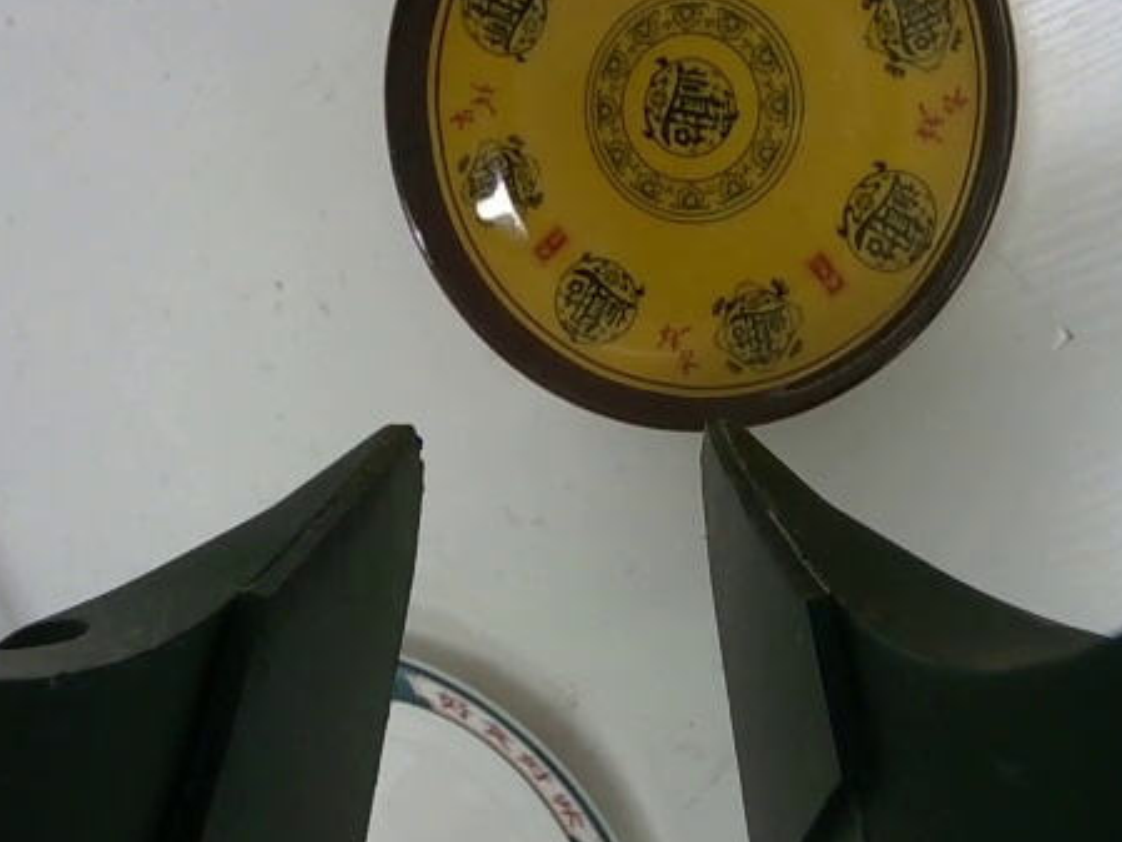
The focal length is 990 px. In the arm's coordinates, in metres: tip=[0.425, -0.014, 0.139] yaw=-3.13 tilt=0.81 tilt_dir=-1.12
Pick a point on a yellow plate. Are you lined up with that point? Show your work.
Yellow plate: at (703, 83)
Going straight down, the gripper lands at: (747, 335)
Error right in the picture ≈ -0.010 m
Error up in the picture ≈ 0.060 m
Picture right, in the arm's axes = (cos(yaw), sin(yaw)) = (cos(-3.13), sin(-3.13)) = (-1.000, -0.012)
Picture up, in the arm's axes = (-sin(yaw), cos(yaw)) = (0.012, -1.000)
Move = error right * picture right + error up * picture up = -0.010 * (-1.000, -0.012) + 0.060 * (0.012, -1.000) = (0.011, -0.060) m
Target = tip + move = (0.425, -0.014) + (0.011, -0.060) = (0.436, -0.074) m
Distance to move = sqrt(0.011^2 + (-0.060)^2) = 0.061 m
Lined up (within 0.02 m)? 0.061 >= 0.02, so no
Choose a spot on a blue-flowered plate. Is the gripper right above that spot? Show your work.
Blue-flowered plate: at (486, 823)
Going straight down, the gripper lands at: (747, 335)
Error right in the picture ≈ -0.088 m
Error up in the picture ≈ -0.166 m
Picture right, in the arm's axes = (cos(yaw), sin(yaw)) = (cos(-3.13), sin(-3.13)) = (-1.000, -0.012)
Picture up, in the arm's axes = (-sin(yaw), cos(yaw)) = (0.012, -1.000)
Move = error right * picture right + error up * picture up = -0.088 * (-1.000, -0.012) + (-0.166) * (0.012, -1.000) = (0.086, 0.167) m
Target = tip + move = (0.425, -0.014) + (0.086, 0.167) = (0.511, 0.153) m
Distance to move = sqrt(0.086^2 + 0.167^2) = 0.188 m
Lined up (within 0.02 m)? 0.188 >= 0.02, so no
